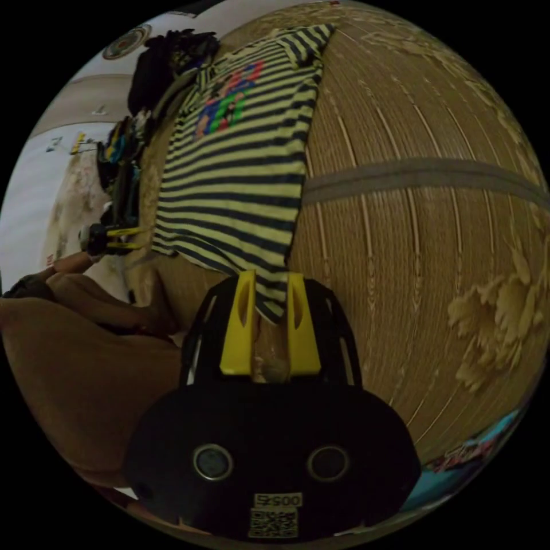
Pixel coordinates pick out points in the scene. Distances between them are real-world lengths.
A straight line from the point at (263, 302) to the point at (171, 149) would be 0.696 metres long.
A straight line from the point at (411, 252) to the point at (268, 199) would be 0.256 metres long.
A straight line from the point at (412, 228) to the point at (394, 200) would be 0.047 metres long.
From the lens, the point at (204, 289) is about 0.458 metres away.
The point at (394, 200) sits 0.177 metres from the camera.
